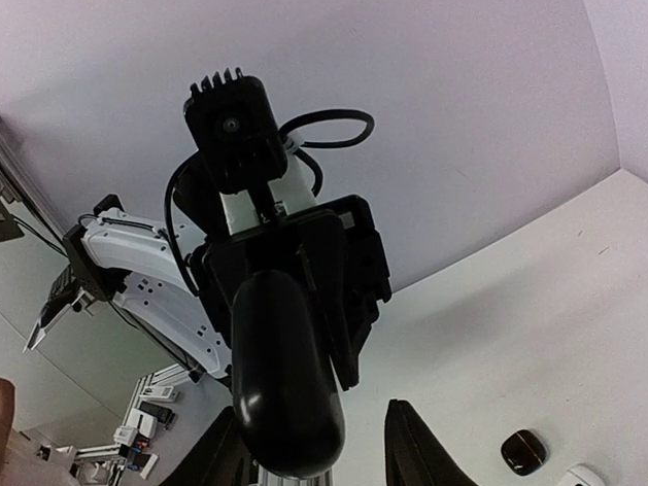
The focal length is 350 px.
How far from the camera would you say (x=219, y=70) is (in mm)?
470

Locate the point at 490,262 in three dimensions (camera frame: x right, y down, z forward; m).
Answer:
(0.296, 0.034, 0.581)

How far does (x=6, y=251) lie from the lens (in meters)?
0.713

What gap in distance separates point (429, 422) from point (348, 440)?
123mm

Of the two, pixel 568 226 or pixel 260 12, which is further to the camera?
pixel 568 226

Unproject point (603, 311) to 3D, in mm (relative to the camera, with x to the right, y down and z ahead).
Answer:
(389, 95, 382)

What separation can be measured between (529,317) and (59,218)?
2.823ft

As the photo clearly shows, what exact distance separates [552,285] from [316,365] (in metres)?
0.526

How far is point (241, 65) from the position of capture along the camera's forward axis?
46.8 cm

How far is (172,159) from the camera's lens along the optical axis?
0.537 meters

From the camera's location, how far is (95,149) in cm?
51.9

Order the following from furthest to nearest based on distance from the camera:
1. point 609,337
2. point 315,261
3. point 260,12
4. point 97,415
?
point 97,415 → point 260,12 → point 609,337 → point 315,261

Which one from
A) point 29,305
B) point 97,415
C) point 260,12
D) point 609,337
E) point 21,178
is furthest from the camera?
point 97,415

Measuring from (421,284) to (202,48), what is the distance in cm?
54.9

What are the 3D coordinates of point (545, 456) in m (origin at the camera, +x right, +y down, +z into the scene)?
(0.250, 0.239, 0.293)

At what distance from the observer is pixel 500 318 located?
48.6cm

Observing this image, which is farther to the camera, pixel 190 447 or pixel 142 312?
pixel 190 447

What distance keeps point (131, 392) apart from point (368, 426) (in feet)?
2.939

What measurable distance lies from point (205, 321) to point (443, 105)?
481 mm

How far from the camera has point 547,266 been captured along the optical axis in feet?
1.641

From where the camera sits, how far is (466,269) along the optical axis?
1.991ft

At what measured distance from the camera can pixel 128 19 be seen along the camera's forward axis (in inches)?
16.27
